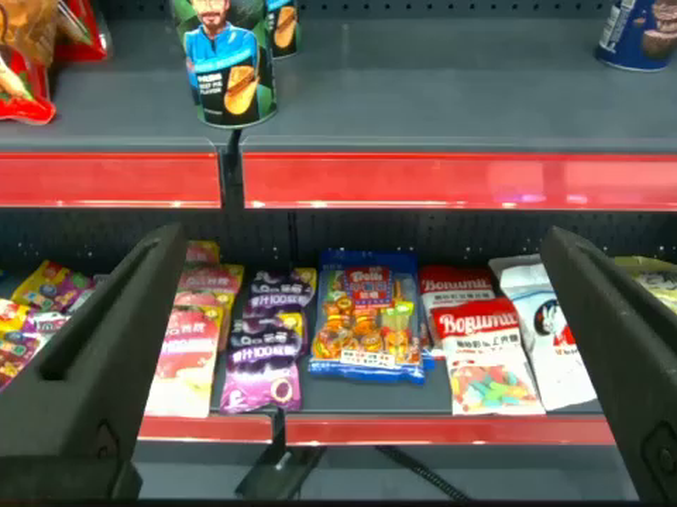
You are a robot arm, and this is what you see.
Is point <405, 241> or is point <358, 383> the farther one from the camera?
Point <405, 241>, it's more distant.
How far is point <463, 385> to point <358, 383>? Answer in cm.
Straight line: 14.5 centimeters.
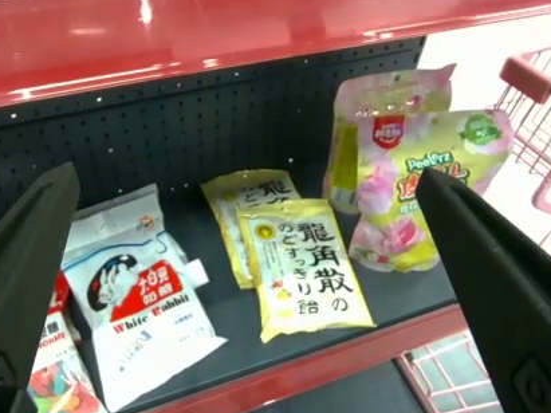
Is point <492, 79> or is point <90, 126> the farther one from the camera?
Point <492, 79>, it's more distant.
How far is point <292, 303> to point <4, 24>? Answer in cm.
Straight line: 42.8 centimeters.
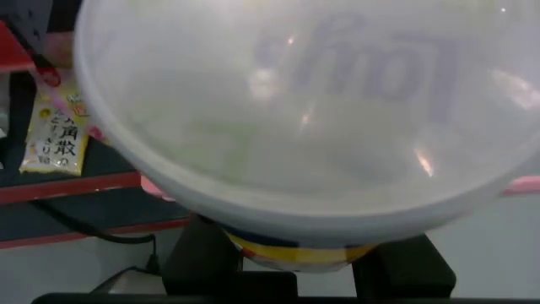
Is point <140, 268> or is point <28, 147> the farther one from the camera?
Point <140, 268>, it's more distant.
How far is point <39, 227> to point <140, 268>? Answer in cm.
Straight line: 39.3 centimeters.
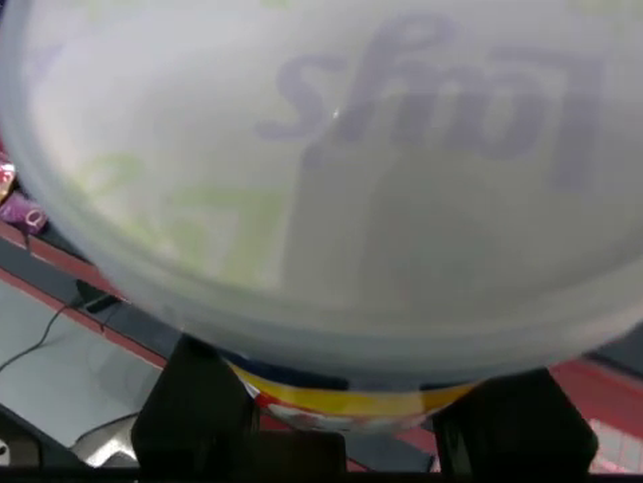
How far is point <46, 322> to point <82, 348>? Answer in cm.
Straight line: 14.6 centimeters.
